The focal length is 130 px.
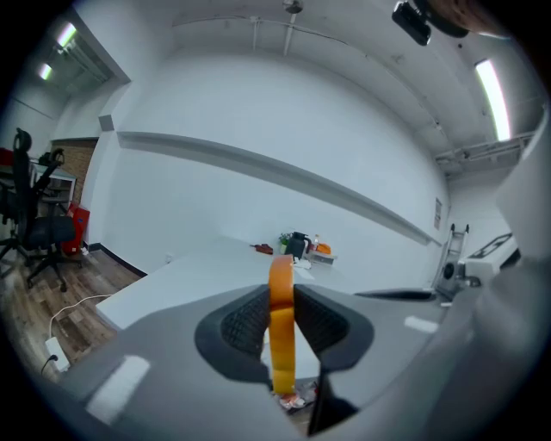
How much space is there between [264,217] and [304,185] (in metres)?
0.448

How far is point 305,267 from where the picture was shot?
78.3 cm

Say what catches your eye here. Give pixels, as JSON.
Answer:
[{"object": "slice", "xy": [281, 332]}]

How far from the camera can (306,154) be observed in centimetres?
96.5

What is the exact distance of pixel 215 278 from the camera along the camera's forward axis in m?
0.399

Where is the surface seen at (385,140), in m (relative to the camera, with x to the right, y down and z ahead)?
(1.269, -0.934, 1.113)

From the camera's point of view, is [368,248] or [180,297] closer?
[180,297]

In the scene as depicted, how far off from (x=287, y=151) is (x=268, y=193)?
37.1 centimetres

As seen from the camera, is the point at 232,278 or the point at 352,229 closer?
the point at 232,278

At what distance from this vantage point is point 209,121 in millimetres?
828

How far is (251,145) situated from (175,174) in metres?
0.720

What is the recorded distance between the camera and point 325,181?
1.047 meters

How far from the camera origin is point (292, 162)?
945mm

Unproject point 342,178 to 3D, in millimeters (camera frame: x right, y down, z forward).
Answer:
(563, -360, 1022)

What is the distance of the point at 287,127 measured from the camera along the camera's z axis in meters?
0.934

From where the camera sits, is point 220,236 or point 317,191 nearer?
point 220,236

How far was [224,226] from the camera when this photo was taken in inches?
40.19

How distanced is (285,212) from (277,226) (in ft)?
0.440
